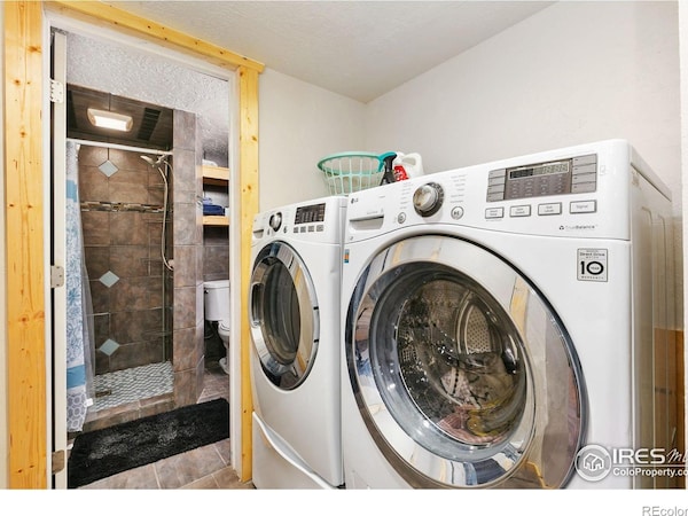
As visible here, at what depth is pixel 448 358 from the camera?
33.3 inches

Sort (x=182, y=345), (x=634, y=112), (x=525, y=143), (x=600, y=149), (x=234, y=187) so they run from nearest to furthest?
1. (x=600, y=149)
2. (x=634, y=112)
3. (x=525, y=143)
4. (x=234, y=187)
5. (x=182, y=345)

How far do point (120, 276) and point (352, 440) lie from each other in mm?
2758

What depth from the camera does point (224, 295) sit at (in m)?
2.94

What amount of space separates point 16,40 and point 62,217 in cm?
61

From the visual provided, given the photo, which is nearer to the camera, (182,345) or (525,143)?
(525,143)

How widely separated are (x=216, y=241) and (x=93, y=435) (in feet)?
5.85

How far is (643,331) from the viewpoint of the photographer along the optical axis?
58 cm

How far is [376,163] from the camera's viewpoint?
6.06 ft

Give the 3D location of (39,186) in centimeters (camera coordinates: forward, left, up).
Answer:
(118, 110, 26)

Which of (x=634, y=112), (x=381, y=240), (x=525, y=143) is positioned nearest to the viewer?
(x=381, y=240)

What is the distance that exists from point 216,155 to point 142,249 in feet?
3.70

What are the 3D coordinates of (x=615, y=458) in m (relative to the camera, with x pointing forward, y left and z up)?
(0.52, -0.45, -0.33)

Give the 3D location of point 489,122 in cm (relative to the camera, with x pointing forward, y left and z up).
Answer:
(145, -66, 62)

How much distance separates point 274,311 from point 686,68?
53.6 inches

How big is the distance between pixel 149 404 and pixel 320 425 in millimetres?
1933

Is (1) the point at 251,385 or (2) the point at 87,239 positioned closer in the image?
(1) the point at 251,385

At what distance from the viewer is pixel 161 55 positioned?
1.44 meters

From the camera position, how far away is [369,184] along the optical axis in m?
1.65

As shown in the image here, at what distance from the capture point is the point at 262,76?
5.55ft

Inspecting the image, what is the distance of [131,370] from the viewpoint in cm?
284

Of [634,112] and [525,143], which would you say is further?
[525,143]

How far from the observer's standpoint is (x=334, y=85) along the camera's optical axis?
6.19ft
